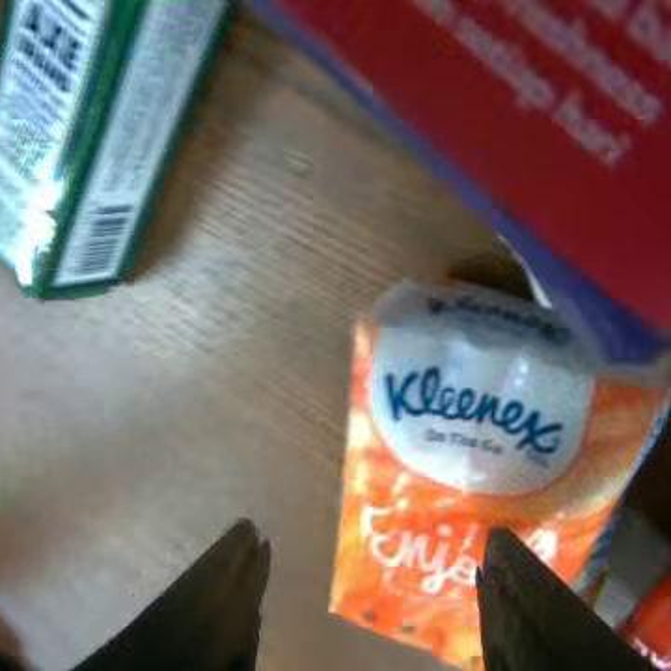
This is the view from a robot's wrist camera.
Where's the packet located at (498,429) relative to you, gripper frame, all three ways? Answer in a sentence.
The fingertips will meet the packet located at (498,429) after a gripper-frame move of 0.9 inches right, 0.6 inches up and 0.6 inches forward.
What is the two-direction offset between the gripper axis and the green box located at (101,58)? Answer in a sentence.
You point straight at the green box located at (101,58) after moving 2.1 inches left and 2.8 inches up.
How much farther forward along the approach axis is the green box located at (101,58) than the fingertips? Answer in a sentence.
The green box located at (101,58) lies ahead of the gripper tips, along the gripper axis, by 2.5 inches.
